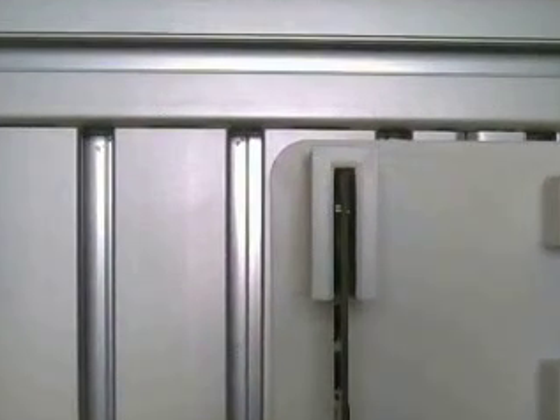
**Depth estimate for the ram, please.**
about 6.4 in

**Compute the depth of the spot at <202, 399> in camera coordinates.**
about 7.2 in

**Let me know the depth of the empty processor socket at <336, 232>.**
I don't see an empty processor socket.

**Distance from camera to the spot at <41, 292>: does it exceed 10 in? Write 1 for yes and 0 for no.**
0

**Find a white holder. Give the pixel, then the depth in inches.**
<454, 419>, 6.8 in

